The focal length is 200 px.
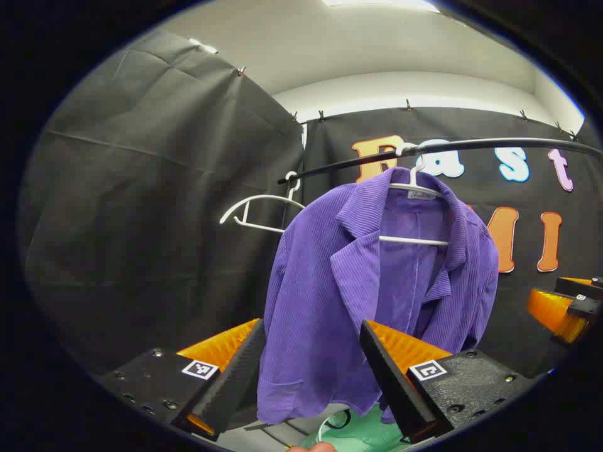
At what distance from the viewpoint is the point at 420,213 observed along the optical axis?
0.29m

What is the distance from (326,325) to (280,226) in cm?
73.6

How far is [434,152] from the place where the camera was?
267 millimetres

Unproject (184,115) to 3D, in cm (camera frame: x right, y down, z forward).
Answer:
(-39.1, -40.8, 48.2)

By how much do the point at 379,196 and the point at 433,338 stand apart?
0.929 feet

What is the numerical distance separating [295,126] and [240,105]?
1.503 feet

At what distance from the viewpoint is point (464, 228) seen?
0.798 feet

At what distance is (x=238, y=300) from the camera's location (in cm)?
70.2

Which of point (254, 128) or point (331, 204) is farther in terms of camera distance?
point (254, 128)

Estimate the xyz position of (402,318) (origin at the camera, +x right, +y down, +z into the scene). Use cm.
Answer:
(16.4, 17.5, 26.9)

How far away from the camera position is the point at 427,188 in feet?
0.95

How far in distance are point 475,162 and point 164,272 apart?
1282 mm

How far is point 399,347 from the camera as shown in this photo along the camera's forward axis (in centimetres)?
8.7

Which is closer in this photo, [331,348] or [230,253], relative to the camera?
[331,348]

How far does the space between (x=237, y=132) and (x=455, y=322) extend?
0.93 meters

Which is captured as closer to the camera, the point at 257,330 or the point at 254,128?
the point at 257,330

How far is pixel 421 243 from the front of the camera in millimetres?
279

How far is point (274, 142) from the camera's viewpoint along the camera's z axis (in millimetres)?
910

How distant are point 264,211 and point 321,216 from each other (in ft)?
2.01

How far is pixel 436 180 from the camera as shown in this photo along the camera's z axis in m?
0.27

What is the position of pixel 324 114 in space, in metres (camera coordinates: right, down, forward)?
(0.140, -0.852, 1.154)

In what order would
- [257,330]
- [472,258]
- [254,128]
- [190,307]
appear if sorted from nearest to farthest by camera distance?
1. [257,330]
2. [472,258]
3. [190,307]
4. [254,128]

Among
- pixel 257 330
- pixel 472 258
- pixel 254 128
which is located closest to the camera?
pixel 257 330
